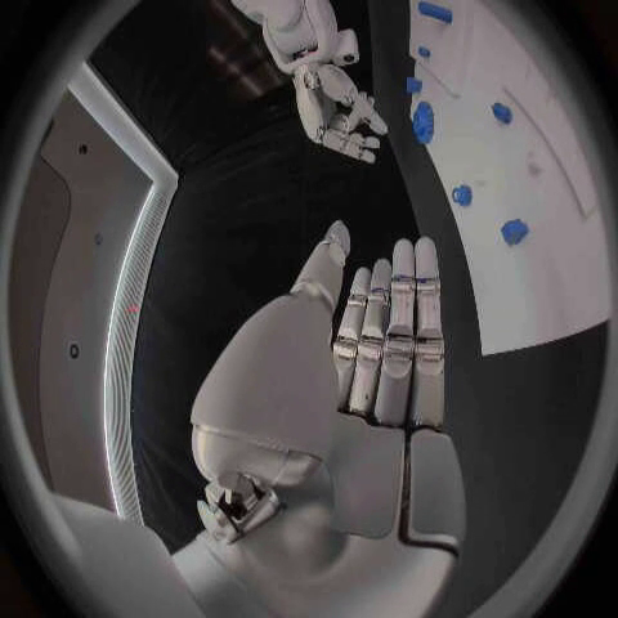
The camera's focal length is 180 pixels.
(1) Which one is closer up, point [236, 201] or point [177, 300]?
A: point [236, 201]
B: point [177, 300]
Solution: B
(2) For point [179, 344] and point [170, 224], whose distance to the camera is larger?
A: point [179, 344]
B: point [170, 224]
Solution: B
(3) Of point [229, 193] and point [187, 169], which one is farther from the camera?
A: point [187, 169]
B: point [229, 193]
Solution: A
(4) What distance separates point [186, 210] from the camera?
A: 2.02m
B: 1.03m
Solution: B
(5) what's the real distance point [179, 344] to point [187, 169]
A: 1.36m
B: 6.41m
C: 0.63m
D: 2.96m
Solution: A
